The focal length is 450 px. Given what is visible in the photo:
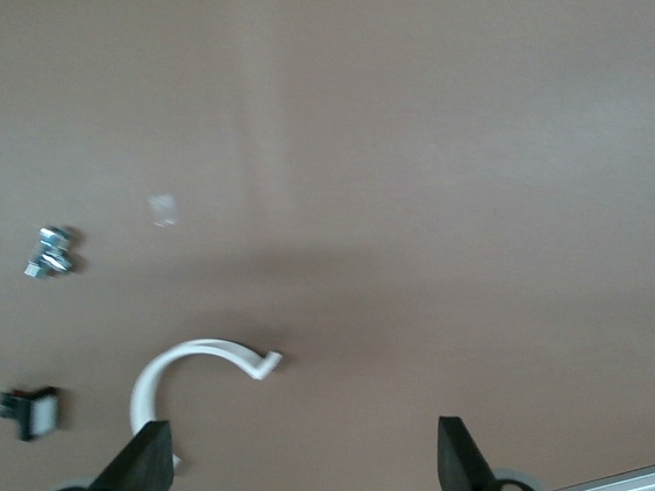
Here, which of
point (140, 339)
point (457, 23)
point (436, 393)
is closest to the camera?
point (457, 23)

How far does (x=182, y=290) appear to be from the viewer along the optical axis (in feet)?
1.563

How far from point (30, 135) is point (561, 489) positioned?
0.663m

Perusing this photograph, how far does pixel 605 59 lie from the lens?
40.6cm

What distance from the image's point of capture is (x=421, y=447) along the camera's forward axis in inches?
18.23

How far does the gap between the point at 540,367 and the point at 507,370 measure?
3.2 cm

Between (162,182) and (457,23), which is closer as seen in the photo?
(457,23)

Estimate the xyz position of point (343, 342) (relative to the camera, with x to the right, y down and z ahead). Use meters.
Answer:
(0.017, 0.100, 0.461)

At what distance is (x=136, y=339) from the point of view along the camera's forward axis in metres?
0.488

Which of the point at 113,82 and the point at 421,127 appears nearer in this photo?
the point at 421,127

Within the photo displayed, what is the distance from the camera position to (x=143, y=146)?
1.527 ft

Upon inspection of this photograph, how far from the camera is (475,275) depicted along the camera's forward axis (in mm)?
439

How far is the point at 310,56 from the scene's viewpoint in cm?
43.7

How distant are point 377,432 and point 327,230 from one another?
0.715 ft

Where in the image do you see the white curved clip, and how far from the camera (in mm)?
(144, 395), 481 mm

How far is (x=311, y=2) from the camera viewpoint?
43.2 centimetres

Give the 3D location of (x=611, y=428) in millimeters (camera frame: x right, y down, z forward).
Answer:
(284, 183, 438)

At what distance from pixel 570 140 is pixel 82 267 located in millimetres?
511
